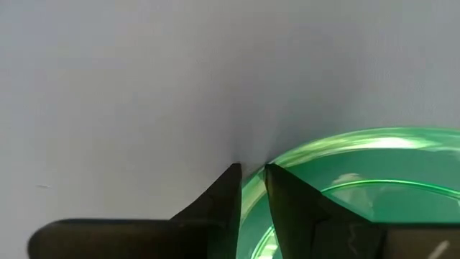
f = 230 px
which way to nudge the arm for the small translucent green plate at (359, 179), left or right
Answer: Right.
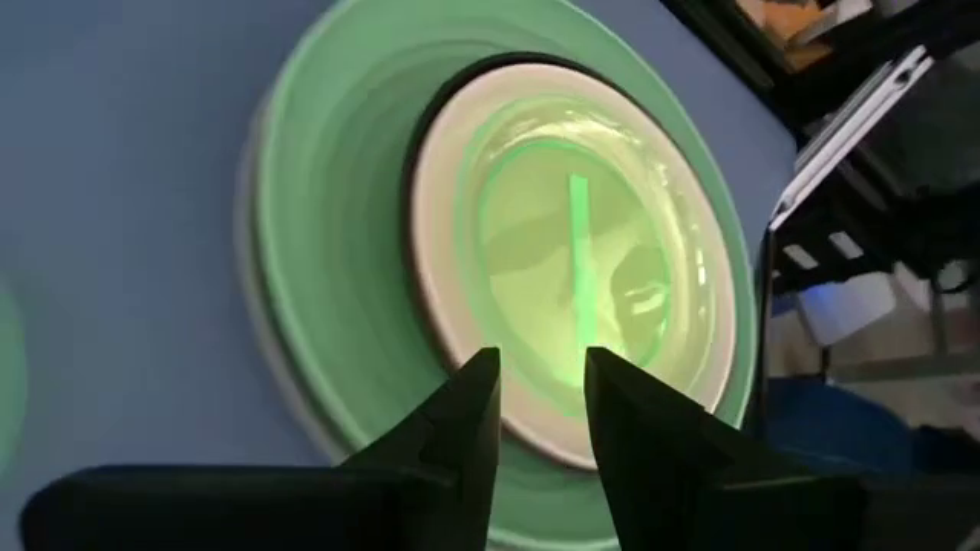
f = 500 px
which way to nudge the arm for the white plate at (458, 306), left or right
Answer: Left.
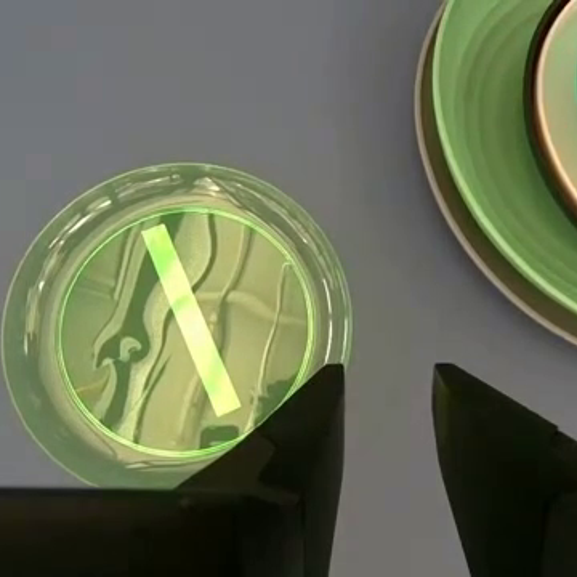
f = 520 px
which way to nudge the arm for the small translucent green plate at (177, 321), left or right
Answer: Left.
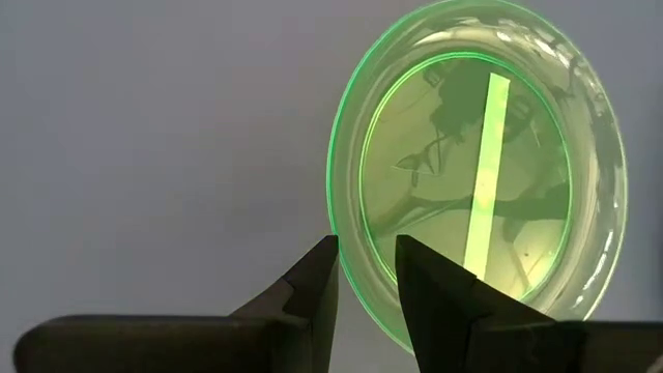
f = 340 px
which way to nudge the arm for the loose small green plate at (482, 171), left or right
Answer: Right.
